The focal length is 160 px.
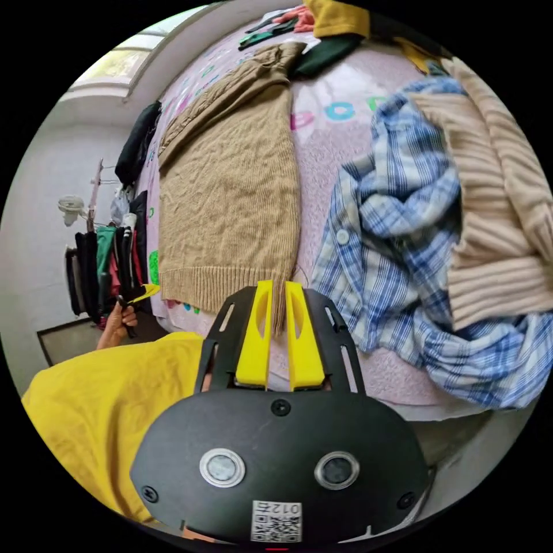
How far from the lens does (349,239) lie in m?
0.184

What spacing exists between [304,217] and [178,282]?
0.418 meters

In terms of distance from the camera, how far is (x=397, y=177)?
12.0 cm

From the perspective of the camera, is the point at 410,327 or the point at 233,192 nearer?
the point at 410,327

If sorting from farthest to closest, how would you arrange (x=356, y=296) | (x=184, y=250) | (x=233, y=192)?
1. (x=184, y=250)
2. (x=233, y=192)
3. (x=356, y=296)

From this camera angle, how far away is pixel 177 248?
0.443 m

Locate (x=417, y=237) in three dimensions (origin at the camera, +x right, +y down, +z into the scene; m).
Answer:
(0.144, -0.046, 0.124)

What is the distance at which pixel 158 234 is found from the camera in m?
0.534

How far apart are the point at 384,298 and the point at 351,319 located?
57 millimetres

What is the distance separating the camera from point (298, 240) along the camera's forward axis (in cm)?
24.8

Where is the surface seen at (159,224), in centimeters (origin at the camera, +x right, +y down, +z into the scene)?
(-46.8, -23.1, 51.6)

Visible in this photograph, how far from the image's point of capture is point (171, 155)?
41.4 centimetres

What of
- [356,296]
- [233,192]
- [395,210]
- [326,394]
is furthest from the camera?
[233,192]

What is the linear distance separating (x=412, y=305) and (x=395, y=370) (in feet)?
0.339

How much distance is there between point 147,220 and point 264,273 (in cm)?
84.7

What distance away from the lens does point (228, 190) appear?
0.981 feet

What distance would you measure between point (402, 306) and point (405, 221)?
101 millimetres

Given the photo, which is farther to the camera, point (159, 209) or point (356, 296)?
point (159, 209)

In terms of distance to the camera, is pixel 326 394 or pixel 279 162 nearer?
pixel 326 394

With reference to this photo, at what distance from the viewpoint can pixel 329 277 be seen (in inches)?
8.51

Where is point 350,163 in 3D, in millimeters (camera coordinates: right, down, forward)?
(97, -157, 167)

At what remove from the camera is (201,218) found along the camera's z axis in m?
0.361

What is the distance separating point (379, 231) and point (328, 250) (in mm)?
74
